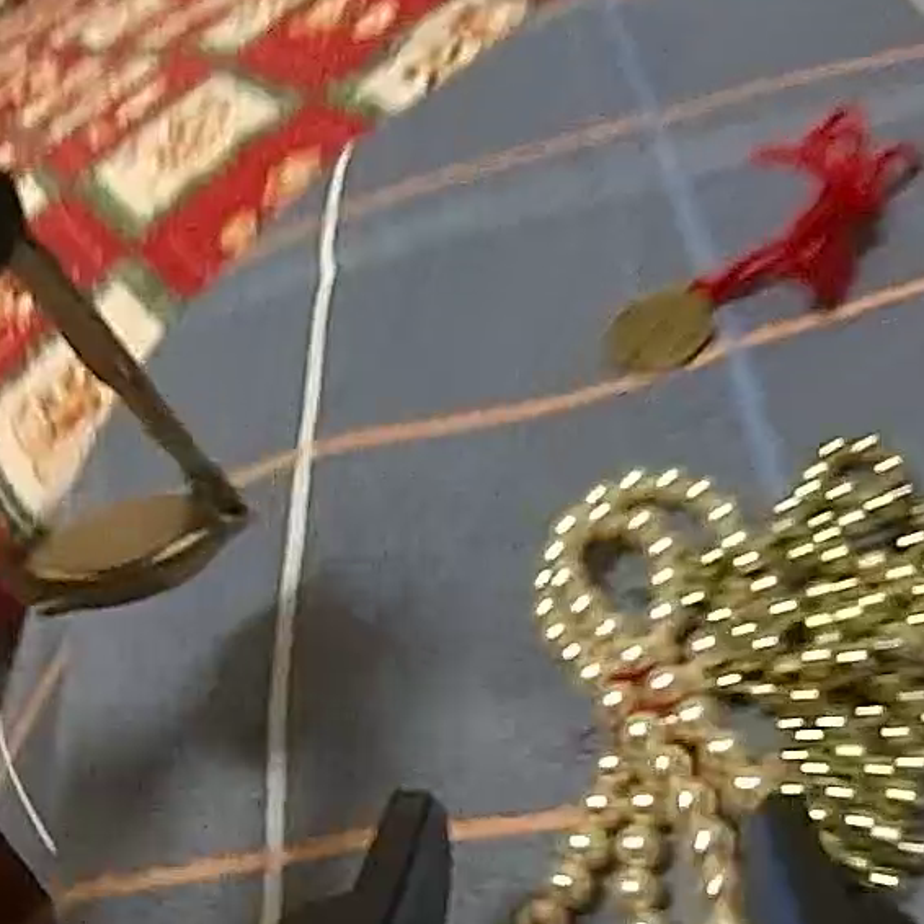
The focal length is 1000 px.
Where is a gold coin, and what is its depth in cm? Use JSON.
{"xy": [660, 328], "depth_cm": 19.8}
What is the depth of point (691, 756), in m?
0.137
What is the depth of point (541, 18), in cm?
29.7
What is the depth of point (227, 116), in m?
0.360
